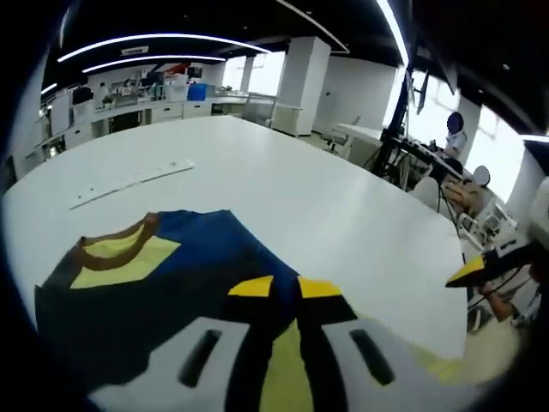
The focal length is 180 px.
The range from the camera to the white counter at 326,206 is 0.30 meters.
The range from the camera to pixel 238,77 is 5.06 meters.
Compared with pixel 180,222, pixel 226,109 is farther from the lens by 2.30 meters.
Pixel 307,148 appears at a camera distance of 0.58 meters.
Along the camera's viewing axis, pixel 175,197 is 0.25 meters out.
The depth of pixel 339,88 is 3.72 meters.
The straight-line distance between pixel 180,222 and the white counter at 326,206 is 0.23 meters.
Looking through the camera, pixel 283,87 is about 3.50 meters away.
